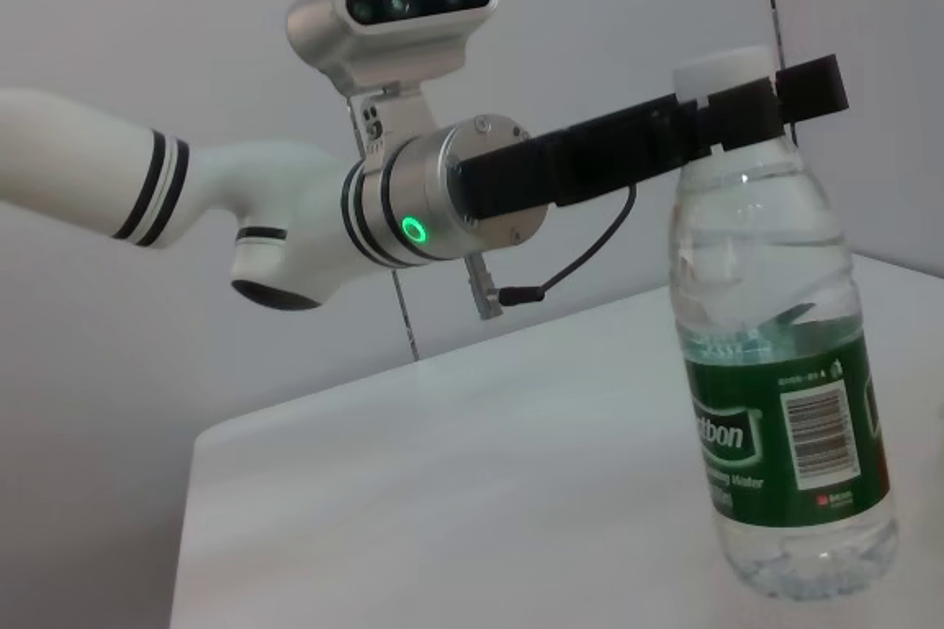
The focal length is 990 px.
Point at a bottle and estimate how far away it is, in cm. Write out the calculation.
Position in the image: (764, 294)
Opposite edges: (735, 148), (825, 597)
Span in pixels = √((825 − 735)² + (597 − 148)²) = 458 px
True span ≈ 15.9 cm
Distance = focal length × true span / span in pixels = 990 × 15.9 / 458 = 34.4 cm
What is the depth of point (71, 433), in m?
0.819
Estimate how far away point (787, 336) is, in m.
0.335
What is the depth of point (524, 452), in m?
0.651
